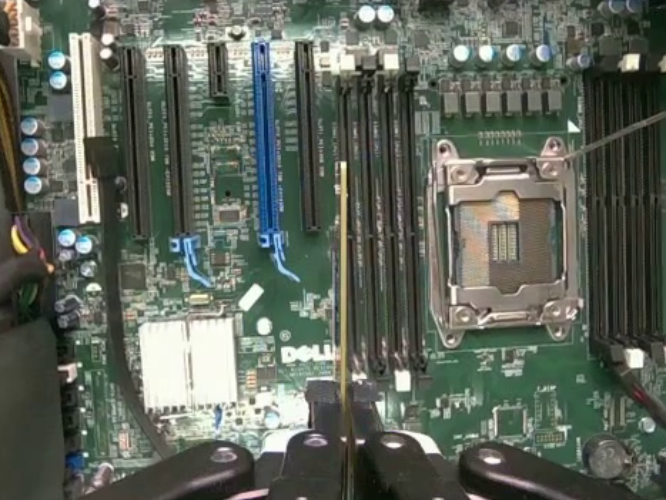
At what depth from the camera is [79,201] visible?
0.25 m

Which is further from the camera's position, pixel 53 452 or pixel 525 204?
pixel 525 204

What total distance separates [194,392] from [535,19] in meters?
0.25

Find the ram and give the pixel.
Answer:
[342, 285]

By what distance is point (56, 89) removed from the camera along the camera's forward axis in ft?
0.82

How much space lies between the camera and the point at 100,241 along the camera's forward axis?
0.26 metres

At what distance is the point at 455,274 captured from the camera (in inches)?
11.04

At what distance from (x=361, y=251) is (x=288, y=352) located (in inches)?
2.40

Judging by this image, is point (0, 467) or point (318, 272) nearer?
point (0, 467)

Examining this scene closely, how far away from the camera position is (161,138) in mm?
262

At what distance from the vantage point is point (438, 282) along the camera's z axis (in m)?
0.28

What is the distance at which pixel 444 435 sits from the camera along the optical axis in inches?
11.39

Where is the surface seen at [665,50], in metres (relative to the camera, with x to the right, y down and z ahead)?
(0.168, -0.101, 0.286)

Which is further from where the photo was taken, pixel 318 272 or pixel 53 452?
pixel 318 272

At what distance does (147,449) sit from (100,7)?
211 mm

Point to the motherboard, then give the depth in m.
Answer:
(228, 163), 0.267 m

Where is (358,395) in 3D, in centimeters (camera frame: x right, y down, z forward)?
(0.7, 3.9, 15.2)

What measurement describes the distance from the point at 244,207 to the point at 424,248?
0.09 m

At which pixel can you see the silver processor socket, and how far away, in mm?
(505, 240), 282 mm

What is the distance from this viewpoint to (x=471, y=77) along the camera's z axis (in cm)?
27.6
